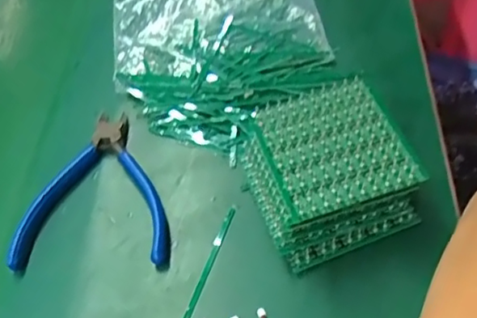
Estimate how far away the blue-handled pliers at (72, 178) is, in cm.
40.6
